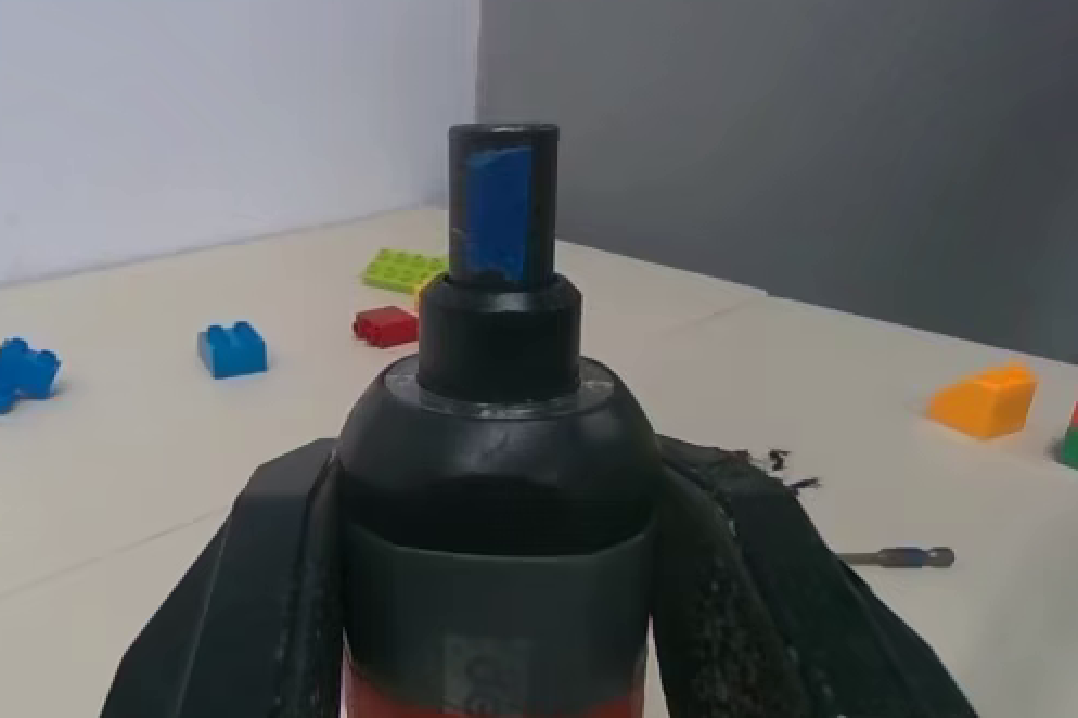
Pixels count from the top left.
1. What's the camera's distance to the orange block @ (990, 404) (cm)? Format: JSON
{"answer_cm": 41.3}
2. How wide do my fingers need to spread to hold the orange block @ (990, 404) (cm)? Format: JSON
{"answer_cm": 3.2}
